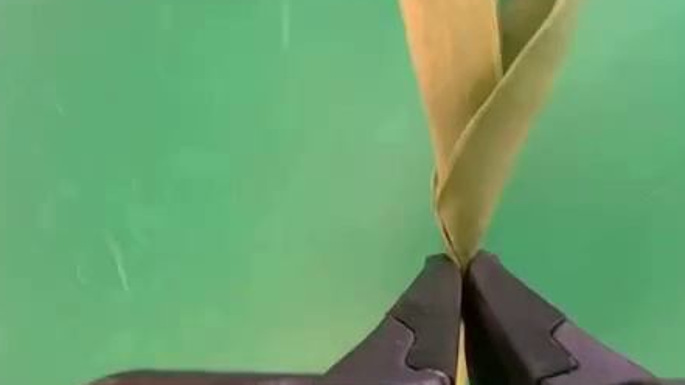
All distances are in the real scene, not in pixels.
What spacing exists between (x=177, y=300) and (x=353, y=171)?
0.08 meters

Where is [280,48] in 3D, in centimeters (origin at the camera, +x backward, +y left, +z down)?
(-19.2, 2.2, -5.4)

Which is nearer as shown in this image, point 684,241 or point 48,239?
point 684,241

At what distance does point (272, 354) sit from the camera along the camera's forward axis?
19.1 cm

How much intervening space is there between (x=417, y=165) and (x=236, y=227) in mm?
71

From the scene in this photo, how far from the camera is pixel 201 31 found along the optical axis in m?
0.20

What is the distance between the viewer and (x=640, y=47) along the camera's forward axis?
0.16 meters

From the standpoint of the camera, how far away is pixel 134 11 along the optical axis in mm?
205

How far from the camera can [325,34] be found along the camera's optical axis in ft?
0.62

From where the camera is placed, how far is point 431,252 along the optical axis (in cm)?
17.8

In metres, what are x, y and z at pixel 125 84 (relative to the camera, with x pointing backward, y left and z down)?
(-0.206, 0.083, -0.042)

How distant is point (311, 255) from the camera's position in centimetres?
18.8

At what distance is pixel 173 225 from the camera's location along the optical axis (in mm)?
201

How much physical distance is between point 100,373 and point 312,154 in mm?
119

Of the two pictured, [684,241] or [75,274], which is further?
[75,274]

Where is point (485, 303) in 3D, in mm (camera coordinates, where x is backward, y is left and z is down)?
(-78, -23, 18)

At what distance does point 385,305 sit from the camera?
0.596ft

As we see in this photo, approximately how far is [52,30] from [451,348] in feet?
0.70

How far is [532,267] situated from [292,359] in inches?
3.67

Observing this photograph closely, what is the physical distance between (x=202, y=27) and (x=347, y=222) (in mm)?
93
